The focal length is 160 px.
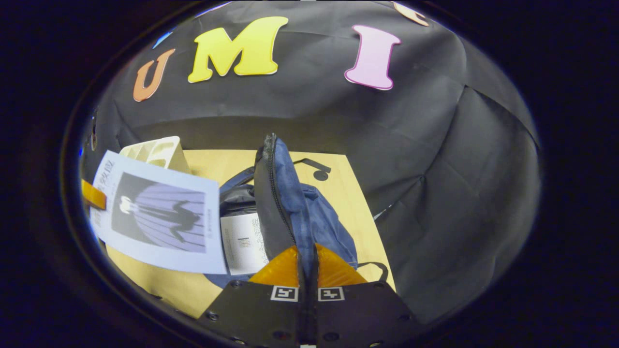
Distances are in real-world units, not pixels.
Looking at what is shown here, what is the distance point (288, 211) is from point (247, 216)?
0.303m

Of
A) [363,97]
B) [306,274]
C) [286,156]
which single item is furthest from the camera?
[363,97]

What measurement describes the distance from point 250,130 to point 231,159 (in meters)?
0.152

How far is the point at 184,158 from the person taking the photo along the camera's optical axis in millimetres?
385

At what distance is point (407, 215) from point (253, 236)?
825 millimetres

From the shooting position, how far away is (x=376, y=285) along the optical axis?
0.067 metres

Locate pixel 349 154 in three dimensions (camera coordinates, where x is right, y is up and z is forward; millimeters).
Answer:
(196, 175, 682)

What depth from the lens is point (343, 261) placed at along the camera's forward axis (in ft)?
0.355

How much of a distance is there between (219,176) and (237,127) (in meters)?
0.216

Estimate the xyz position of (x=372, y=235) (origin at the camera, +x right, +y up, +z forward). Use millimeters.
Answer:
(205, -159, 440)

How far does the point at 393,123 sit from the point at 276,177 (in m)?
0.597

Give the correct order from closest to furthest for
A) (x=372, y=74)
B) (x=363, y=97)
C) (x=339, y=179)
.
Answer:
(x=372, y=74)
(x=363, y=97)
(x=339, y=179)

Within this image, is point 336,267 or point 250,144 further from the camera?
point 250,144

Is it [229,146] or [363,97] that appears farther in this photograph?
[229,146]

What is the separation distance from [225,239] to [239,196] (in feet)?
0.430

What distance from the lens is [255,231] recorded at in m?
0.373

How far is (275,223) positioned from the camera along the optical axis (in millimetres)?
145

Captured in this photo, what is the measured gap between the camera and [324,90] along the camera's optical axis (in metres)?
0.419

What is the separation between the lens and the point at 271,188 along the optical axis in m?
0.137

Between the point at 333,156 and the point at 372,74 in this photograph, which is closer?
the point at 372,74

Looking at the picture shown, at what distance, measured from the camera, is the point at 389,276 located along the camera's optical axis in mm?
339

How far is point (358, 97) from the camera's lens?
0.435 meters

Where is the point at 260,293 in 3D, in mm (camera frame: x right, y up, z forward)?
(-24, -62, 64)
